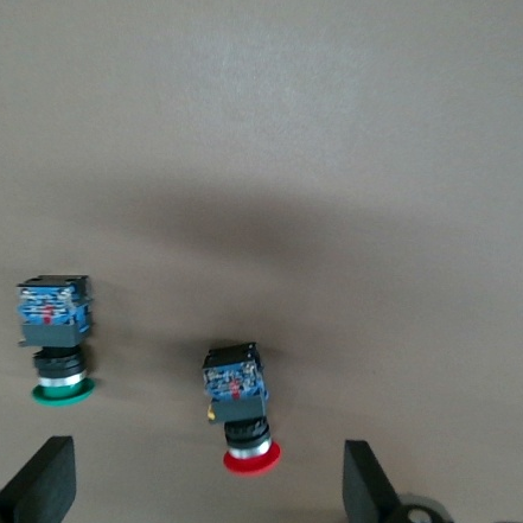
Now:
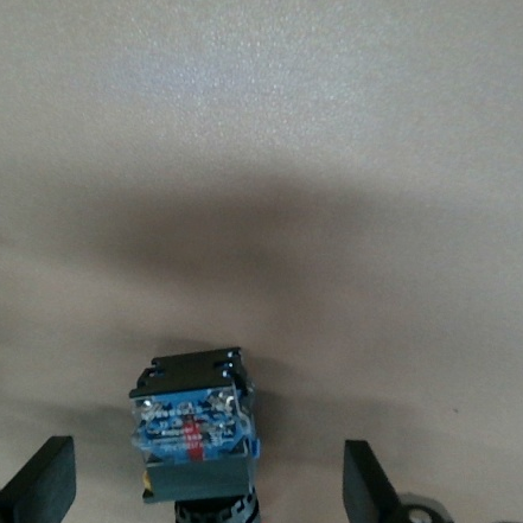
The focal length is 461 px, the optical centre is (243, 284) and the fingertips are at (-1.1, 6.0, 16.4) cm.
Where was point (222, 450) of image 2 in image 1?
[249, 393]
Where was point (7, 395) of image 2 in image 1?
[128, 374]
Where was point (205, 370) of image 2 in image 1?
[238, 354]
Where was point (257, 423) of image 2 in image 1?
[266, 380]
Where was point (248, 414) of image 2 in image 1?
[261, 376]
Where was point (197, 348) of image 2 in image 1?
[233, 343]
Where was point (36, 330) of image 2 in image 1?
[144, 338]
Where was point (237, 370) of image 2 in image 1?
[255, 354]
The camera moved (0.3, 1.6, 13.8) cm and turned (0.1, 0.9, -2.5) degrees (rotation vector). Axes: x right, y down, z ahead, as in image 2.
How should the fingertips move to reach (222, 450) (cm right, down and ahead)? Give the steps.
Same point in image 1: (249, 393)
Lens distortion: small
Corrected for the turn = (249, 393) rotated by (-0.1, -0.9, 2.5) degrees = (237, 394)
Disparity in y = 394 − 450 = -56 px
Pixels from centre = 394 − 284 = 110 px
Depth = (focal length × move down − pixels from centre × move ahead) ÷ disparity = (461 × 1.6 − 110 × 13.8) ÷ (-56) = (737.6 − 1518) ÷ (-56) = -780.4 ÷ (-56) = 13.9 cm
Right of the camera = (x − centre x) × depth ÷ focal length = (222 − 243) × 13.9 ÷ 461 = -0.6 cm
Down from the camera = (y − centre y) × depth ÷ focal length = (450 − 284) × 13.9 ÷ 461 = 5.0 cm
From the fingertips = (right, down, depth) − fingertips = (-0.6, 5.0, 13.9) − (-1.1, 6.0, 16.4) = (0.5, -1.0, -2.5) cm
Would closing now pinch that exact spot? maybe
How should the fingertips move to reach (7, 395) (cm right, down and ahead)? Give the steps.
Same point in image 1: (128, 374)
Lens distortion: small
Corrected for the turn = (128, 374) rotated by (-0.1, -0.9, 2.5) degrees = (116, 370)
Disparity in x = 116 − 7 = 109 px
Pixels from centre = 116 − 243 = -127 px
Depth = (focal length × move right − pixels from centre × move ahead) ÷ disparity = (461 × 0.3 − (-127) × 13.8) ÷ 109 = (138.3 − (-1752.6)) ÷ 109 = 1890.9 ÷ 109 = 17.3 cm
Right of the camera = (x − centre x) × depth ÷ focal length = (7 − 243) × 17.3 ÷ 461 = -8.9 cm
Down from the camera = (y − centre y) × depth ÷ focal length = (395 − 284) × 17.3 ÷ 461 = 4.2 cm
From the fingertips = (right, down, depth) − fingertips = (-8.9, 4.2, 17.3) − (-1.1, 6.0, 16.4) = (-7.8, -1.8, 0.9) cm
Would closing now pinch that exact spot? no
